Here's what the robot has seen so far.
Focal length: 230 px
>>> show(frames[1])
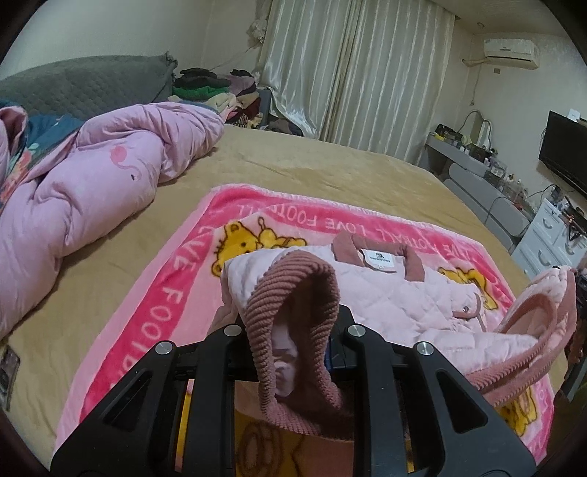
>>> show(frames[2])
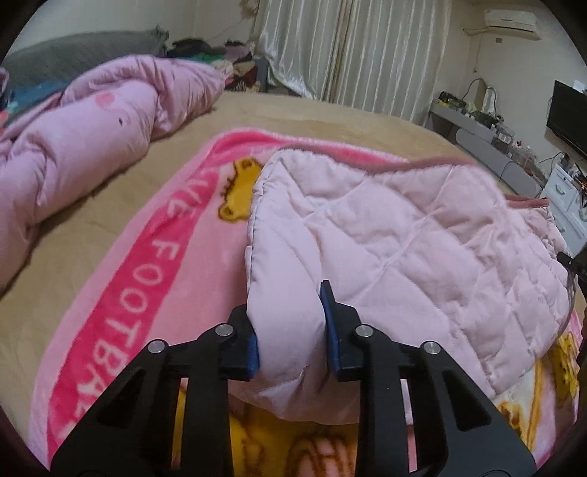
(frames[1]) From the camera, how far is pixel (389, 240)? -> Approximately 0.616m
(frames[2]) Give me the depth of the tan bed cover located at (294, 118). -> Approximately 0.844m
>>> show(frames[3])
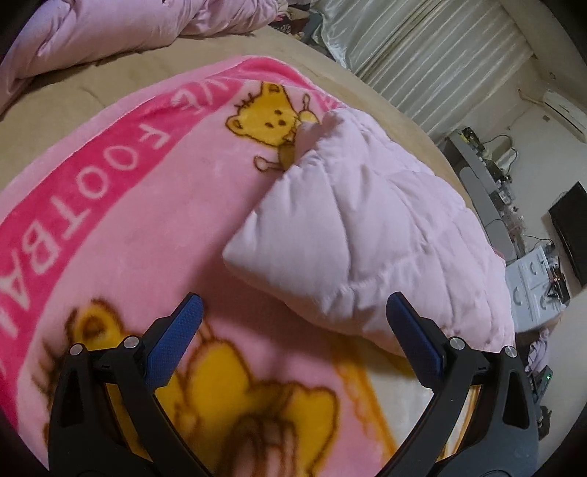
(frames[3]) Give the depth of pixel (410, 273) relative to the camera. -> Approximately 0.126m
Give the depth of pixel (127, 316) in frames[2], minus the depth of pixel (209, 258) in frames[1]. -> -0.275m
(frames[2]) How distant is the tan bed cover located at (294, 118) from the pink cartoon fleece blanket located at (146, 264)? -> Approximately 0.814m
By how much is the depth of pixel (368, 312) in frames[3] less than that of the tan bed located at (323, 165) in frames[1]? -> 0.947m
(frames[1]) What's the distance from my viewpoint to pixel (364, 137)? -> Approximately 2.450m
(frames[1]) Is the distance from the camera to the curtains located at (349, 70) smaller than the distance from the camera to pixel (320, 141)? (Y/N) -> N
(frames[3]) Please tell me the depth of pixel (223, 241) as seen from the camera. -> Approximately 0.175m
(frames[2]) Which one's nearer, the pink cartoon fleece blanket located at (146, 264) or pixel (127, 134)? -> The pink cartoon fleece blanket located at (146, 264)
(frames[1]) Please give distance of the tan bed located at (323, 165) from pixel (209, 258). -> Approximately 0.790m
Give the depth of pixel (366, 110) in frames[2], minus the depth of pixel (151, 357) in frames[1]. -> 2.201m
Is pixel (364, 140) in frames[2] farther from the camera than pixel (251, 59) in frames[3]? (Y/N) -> Y
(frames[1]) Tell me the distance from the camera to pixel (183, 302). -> Approximately 0.365m
